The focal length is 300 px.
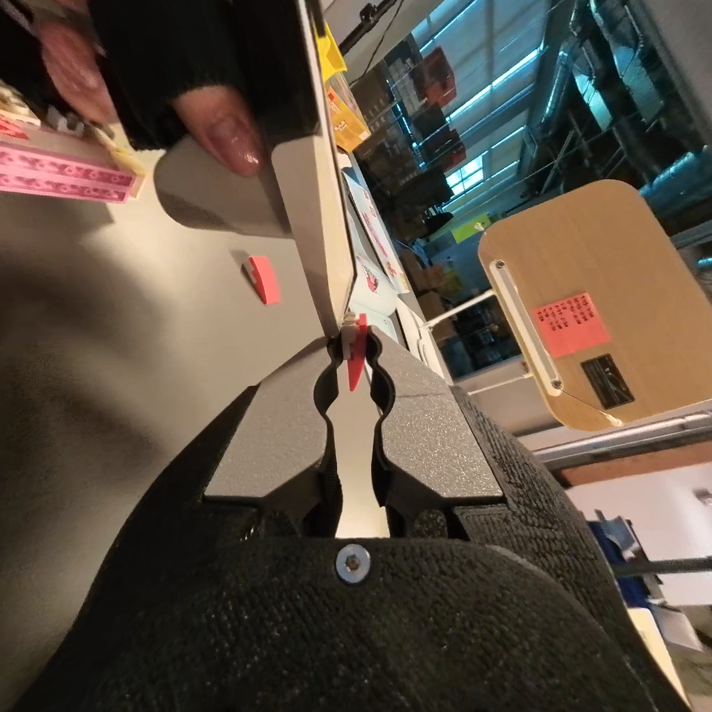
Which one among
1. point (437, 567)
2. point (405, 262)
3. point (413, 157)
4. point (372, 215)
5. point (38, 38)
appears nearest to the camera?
point (437, 567)

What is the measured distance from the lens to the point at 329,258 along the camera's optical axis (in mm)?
100

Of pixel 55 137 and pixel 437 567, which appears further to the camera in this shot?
pixel 55 137

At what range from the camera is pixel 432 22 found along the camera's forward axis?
321.1 centimetres

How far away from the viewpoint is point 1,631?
0.245 feet

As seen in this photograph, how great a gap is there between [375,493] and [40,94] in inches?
10.43

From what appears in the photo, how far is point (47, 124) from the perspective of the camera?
0.353 feet

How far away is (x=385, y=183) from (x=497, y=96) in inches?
95.64

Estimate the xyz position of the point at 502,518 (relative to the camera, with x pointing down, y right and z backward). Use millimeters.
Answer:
(33, 30, -60)

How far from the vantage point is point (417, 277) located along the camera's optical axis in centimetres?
305.0

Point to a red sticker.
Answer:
[597, 319]

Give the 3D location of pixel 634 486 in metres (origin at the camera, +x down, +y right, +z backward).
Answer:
(1.639, 3.498, -3.755)

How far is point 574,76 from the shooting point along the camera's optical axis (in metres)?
3.73

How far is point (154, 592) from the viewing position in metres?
0.05

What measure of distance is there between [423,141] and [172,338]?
16.369 feet

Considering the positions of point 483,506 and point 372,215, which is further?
point 372,215

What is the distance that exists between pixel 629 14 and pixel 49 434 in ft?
14.41

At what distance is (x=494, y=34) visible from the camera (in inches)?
143.05

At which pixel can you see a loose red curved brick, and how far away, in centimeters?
[264,279], 20.9 centimeters
